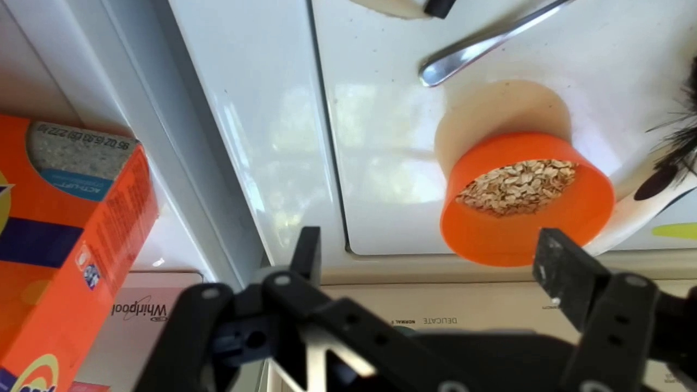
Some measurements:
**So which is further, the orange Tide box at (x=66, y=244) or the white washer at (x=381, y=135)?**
The white washer lies farther out.

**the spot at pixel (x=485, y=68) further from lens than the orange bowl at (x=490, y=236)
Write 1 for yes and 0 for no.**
0

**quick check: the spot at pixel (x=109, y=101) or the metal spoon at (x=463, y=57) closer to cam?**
The nearer one is the metal spoon at (x=463, y=57).

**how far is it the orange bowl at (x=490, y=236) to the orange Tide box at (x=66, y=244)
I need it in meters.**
My estimate is 0.309 metres.

